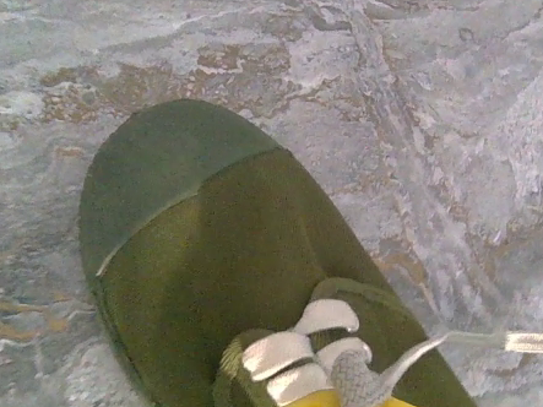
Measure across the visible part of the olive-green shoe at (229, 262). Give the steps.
Real size ≈ 9.4 cm
Edge pixels: (116, 345), (325, 194)
Size in the image = √((325 − 116)² + (345 − 194)²) = 258 px
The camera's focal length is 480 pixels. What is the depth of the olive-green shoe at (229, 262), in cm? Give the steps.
Distance = focal length × real size ÷ size in the image = 480 × 9.4 ÷ 258 = 17.5 cm
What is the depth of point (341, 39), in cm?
27.7
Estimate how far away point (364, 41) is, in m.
0.284
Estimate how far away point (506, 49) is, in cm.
33.8
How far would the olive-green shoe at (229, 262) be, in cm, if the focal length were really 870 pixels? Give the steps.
Distance = focal length × real size ÷ size in the image = 870 × 9.4 ÷ 258 = 31.7 cm
